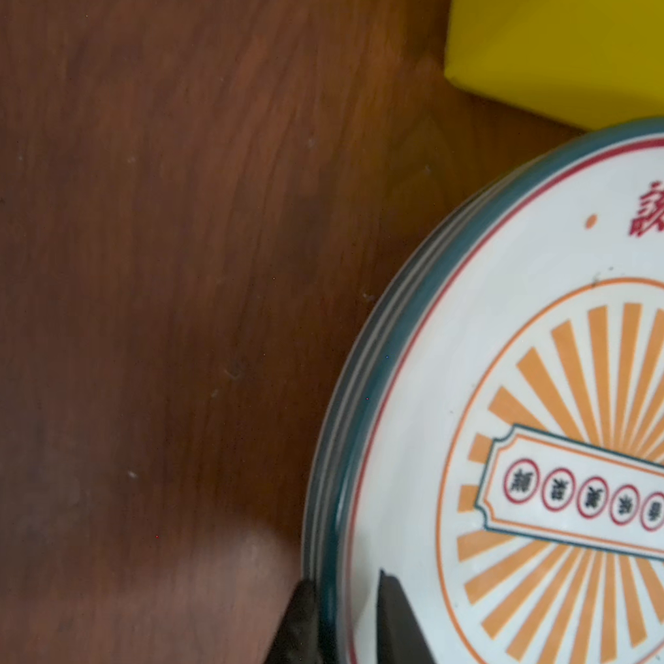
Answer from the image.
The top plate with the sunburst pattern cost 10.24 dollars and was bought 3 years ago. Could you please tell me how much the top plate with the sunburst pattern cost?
The top plate cost 10.24 dollars.
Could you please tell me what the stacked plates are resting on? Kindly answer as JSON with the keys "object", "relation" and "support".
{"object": "stacked plates", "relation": "on", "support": "brown wooden surface"}
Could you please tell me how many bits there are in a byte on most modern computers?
Eight bits.
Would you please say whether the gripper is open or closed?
It looks open.
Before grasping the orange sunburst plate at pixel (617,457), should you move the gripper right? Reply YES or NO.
YES
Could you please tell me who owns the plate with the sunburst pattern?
I'm sorry, but I can't tell who owns the plate from this photo.
